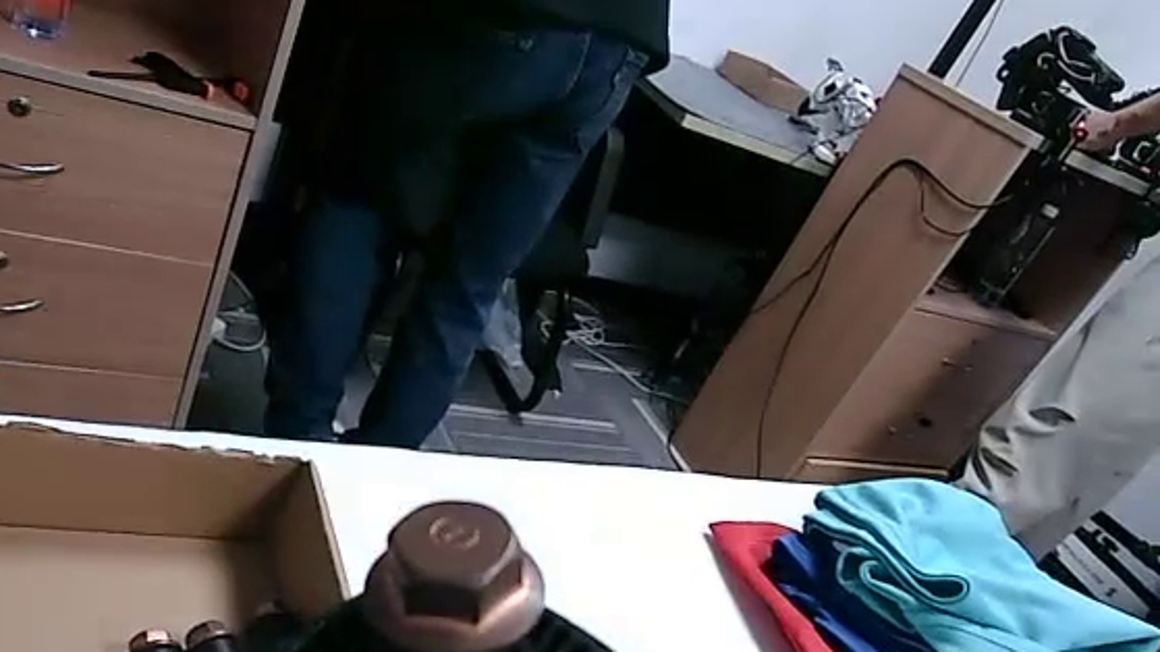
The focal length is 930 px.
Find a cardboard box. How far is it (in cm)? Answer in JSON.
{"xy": [752, 75], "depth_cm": 253.1}
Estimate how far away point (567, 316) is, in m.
2.060
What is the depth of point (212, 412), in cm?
167.4
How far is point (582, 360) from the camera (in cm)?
250.8
